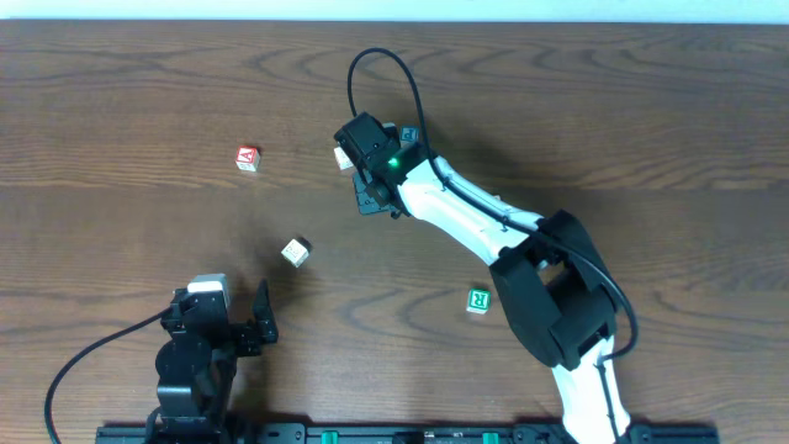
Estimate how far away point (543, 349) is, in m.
0.52
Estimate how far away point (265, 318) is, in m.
0.73
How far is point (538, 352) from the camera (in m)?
0.54
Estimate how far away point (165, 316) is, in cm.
71.2
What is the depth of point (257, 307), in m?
0.72
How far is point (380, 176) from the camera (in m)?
0.66
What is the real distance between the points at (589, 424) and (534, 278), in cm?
24.0
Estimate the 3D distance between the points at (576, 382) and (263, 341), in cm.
40.5
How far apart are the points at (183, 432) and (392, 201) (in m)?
0.35
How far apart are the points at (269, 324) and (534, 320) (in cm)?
37.1
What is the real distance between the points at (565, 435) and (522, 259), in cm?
32.9
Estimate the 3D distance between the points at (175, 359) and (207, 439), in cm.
9.7
